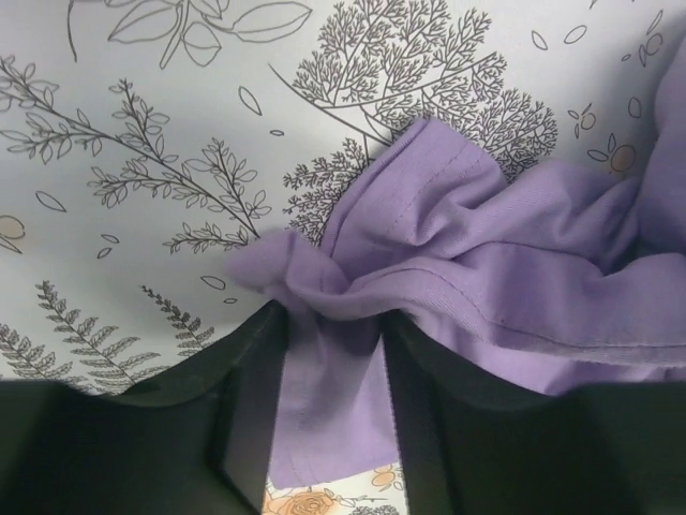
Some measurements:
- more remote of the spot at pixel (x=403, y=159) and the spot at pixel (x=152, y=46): the spot at pixel (x=403, y=159)
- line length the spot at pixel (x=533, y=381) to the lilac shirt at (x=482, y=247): 7.1cm
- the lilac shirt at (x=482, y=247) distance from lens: 14.3cm
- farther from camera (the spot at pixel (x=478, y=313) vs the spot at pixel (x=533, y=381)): the spot at pixel (x=533, y=381)
